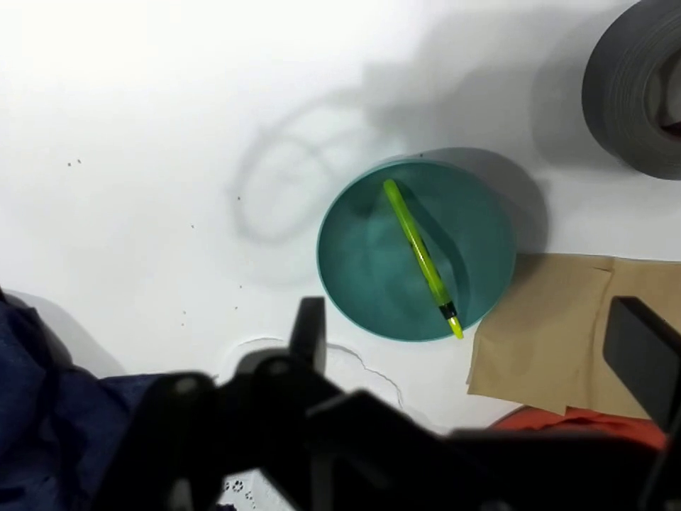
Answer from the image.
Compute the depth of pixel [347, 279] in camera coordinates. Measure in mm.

489 mm

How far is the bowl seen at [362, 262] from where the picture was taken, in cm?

50.6 cm

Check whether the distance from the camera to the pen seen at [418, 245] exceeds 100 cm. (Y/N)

N

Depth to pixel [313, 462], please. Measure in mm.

97 mm

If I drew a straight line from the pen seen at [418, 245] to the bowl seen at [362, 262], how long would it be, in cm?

6.4 cm

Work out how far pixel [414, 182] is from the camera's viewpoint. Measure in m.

0.473 m

